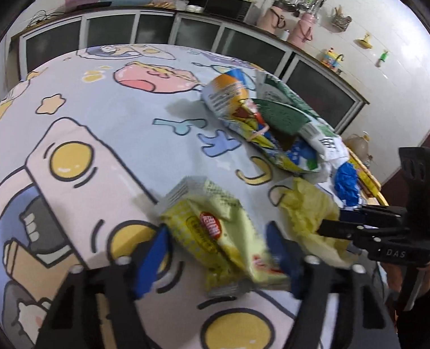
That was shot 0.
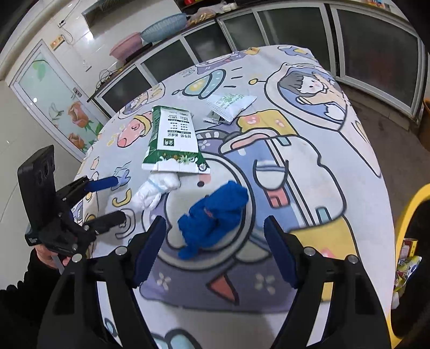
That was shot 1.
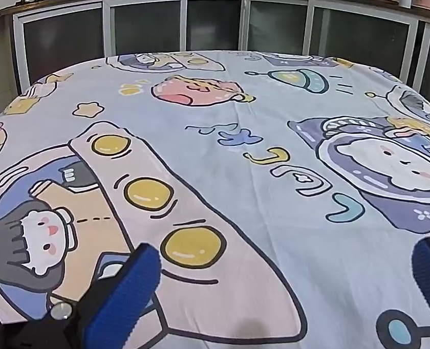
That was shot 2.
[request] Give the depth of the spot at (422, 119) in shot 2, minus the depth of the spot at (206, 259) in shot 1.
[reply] 11.8 inches.
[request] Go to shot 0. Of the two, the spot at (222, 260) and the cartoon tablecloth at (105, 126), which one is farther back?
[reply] The cartoon tablecloth at (105, 126).
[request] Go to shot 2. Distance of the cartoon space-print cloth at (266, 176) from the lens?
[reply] 12.1 inches.
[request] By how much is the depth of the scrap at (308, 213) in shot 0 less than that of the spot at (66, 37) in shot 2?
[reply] 43.5 inches.
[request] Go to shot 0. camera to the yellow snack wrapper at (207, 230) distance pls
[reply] 3.9 inches.
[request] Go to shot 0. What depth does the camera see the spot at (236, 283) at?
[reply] 3.5 inches.
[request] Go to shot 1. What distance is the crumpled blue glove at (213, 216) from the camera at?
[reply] 6.0 inches.
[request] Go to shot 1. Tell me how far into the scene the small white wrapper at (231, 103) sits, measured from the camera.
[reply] 9.5 inches.
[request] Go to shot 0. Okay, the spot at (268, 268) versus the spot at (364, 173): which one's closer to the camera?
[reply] The spot at (268, 268).
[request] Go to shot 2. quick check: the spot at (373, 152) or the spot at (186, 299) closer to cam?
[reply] The spot at (186, 299).
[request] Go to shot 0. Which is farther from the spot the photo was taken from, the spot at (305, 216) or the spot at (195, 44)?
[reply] The spot at (195, 44).
